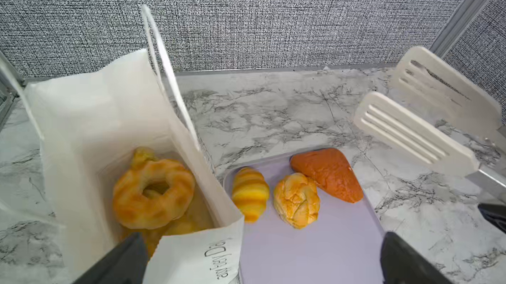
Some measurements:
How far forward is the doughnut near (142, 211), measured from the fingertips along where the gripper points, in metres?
0.147 m

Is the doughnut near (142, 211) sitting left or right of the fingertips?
left

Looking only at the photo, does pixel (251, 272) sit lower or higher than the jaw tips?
lower

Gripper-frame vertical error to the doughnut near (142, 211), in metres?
0.147 m down

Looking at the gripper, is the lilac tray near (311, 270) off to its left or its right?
right

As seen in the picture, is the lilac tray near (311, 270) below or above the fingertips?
below

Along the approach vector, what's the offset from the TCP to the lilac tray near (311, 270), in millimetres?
174 mm

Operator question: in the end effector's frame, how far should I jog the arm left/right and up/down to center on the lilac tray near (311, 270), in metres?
0.084 m right; 0.306 m down

